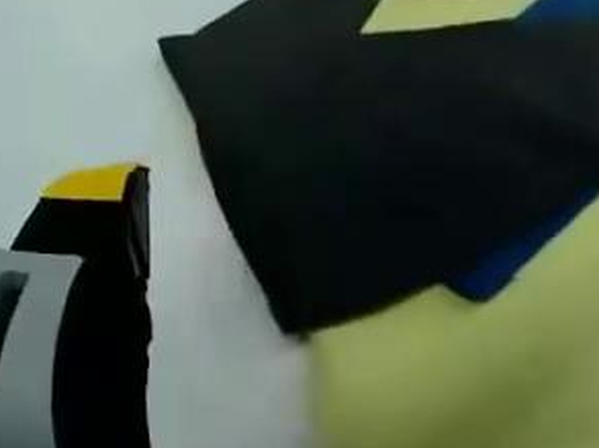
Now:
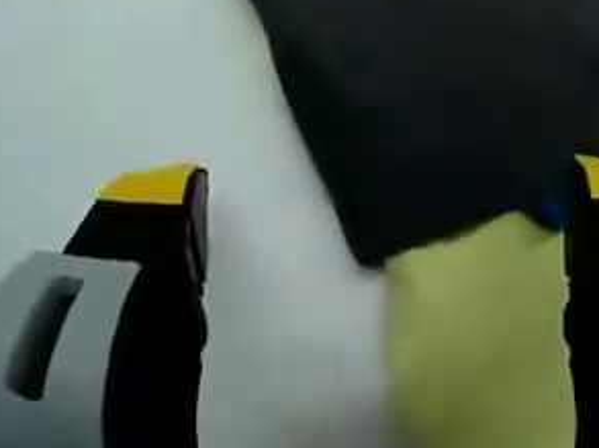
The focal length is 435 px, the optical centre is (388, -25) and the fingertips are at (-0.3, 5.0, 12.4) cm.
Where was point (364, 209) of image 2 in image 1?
[290, 281]
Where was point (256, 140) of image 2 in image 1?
[185, 219]
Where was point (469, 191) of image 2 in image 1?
[395, 261]
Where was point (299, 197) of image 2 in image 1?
[227, 274]
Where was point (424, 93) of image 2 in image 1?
[345, 173]
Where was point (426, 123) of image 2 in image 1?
[347, 203]
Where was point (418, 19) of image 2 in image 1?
[341, 97]
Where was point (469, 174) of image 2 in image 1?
[390, 251]
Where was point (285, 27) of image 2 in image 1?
[211, 115]
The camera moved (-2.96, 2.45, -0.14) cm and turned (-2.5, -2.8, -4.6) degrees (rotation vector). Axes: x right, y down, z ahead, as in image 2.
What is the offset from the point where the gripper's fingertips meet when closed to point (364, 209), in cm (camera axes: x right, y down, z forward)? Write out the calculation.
In image 1: (290, 281)
Lens distortion: too large to triangulate
Depth ≈ 12.7 cm
Right of the camera ≈ -0.8 cm
Down from the camera ≈ 7.6 cm
From the fingertips = (right, down, depth) - fingertips = (-0.8, 7.6, 12.7) - (-0.3, 5.0, 12.4) = (-0.5, 2.6, 0.3) cm
Would the fingertips close on that exact spot? no
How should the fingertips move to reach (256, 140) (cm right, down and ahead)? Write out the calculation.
In image 1: (185, 219)
Lens distortion: too large to triangulate
Depth ≈ 14.6 cm
Right of the camera ≈ -4.8 cm
Down from the camera ≈ 6.0 cm
From the fingertips = (right, down, depth) - fingertips = (-4.8, 6.0, 14.6) - (-0.3, 5.0, 12.4) = (-4.5, 1.0, 2.2) cm
Would the fingertips close on that exact spot? no
